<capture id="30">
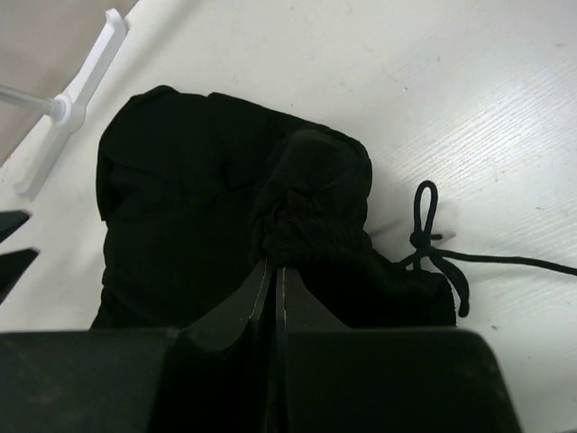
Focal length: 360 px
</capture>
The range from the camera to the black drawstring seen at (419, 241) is 32 cm.
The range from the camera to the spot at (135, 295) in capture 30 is 41 cm.
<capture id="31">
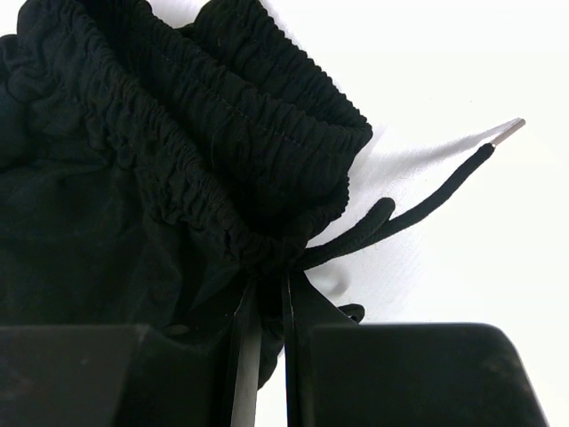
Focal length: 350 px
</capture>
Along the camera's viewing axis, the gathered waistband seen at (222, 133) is 15 cm out.
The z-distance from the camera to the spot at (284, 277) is 12 cm.
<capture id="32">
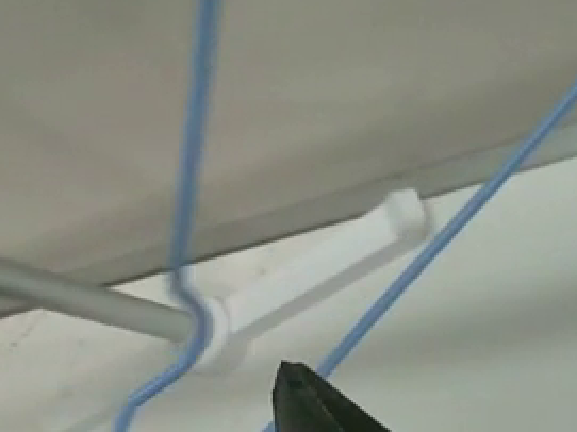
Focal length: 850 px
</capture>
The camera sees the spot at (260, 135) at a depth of 52 cm.
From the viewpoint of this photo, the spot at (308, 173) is 57 cm away.
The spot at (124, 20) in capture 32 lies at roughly 42 cm from the camera.
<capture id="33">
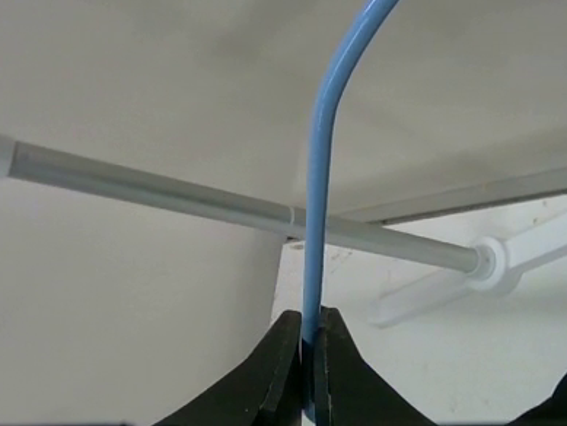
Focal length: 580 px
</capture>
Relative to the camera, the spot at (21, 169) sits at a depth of 33 cm.
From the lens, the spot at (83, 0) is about 41 cm away.
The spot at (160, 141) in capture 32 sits 53 cm from the camera.
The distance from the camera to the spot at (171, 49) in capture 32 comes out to 44 cm.
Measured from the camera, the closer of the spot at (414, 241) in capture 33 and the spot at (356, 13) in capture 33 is the spot at (356, 13) in capture 33.
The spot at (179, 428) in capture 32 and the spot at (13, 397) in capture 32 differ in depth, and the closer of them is the spot at (179, 428) in capture 32.
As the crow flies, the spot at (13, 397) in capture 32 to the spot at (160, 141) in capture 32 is 36 cm.
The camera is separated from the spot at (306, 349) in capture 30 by 3 cm.
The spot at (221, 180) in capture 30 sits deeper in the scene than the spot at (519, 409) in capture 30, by 12 cm.
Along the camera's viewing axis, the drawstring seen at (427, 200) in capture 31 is 16 cm out.
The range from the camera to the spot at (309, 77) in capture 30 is 39 cm.
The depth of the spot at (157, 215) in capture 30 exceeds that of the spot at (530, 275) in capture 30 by 14 cm.
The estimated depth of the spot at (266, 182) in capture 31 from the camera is 15 cm.
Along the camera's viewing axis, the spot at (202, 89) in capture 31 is 15 cm out.
